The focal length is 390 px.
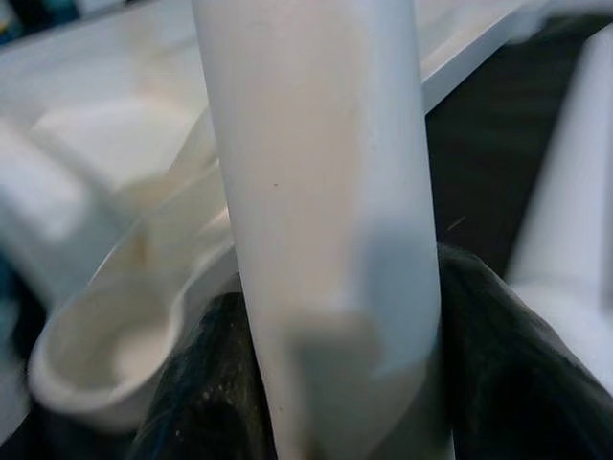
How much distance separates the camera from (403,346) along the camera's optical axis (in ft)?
0.204

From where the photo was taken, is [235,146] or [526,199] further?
[526,199]

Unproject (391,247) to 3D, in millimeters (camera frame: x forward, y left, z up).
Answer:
(61, -14, -4)

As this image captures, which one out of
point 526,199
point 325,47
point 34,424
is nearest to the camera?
point 325,47

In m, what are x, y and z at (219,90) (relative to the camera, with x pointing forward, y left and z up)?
(0.063, 0.013, 0.022)

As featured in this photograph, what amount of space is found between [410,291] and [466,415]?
0.070 ft

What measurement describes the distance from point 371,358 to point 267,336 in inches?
0.68

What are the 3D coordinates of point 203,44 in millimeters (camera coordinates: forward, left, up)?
(64, 16, 30)

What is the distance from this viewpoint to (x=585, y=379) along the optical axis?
0.188 feet

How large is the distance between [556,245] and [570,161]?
0.321 ft

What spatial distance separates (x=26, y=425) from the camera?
0.425ft

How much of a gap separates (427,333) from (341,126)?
37 millimetres

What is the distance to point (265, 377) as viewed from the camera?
2.66 inches

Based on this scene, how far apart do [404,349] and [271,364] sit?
0.073 ft

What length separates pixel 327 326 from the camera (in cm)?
6.1

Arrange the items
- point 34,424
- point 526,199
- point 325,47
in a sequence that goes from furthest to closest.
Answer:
point 526,199 > point 34,424 > point 325,47

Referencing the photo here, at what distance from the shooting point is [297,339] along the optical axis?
63 mm

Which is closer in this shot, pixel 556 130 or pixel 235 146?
pixel 235 146

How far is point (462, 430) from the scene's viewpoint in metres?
0.063

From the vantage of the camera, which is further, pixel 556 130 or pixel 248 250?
pixel 556 130

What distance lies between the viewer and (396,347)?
0.203ft

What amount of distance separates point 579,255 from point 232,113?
0.676 feet

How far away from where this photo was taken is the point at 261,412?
66 mm
